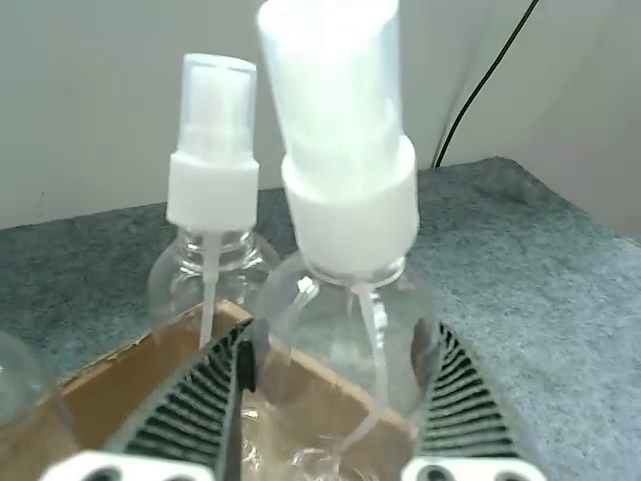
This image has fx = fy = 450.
* **closest to lens, the cardboard box at [109, 390] or point [78, 330]:** cardboard box at [109, 390]
* **point [78, 330] → the cardboard box at [109, 390] length (inches):** 2.9
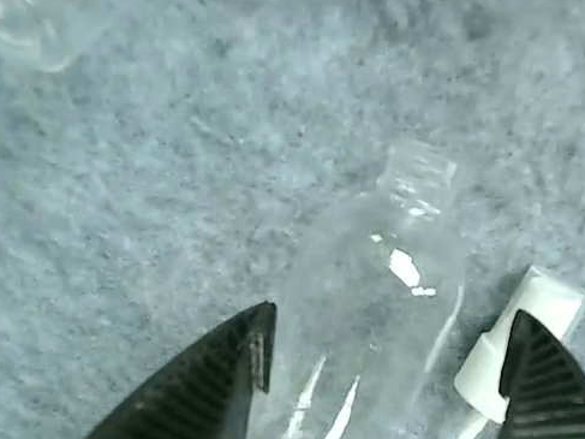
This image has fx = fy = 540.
* **closest to lens, point [543, 31] or point [106, 309]:** point [543, 31]
* **point [210, 423] → the uncapped bottle at [366, 292] length (inches):** 2.9
